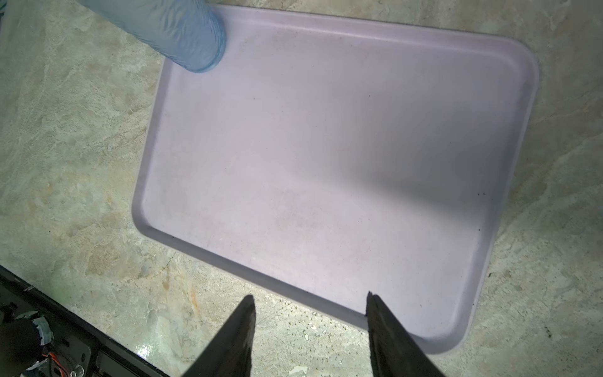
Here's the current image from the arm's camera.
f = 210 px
The real-world width of the tray is close to 0.277 m.
The blue cup appears at a camera distance of 0.191 m.
Looking through the camera, the tray is about 0.222 m away.
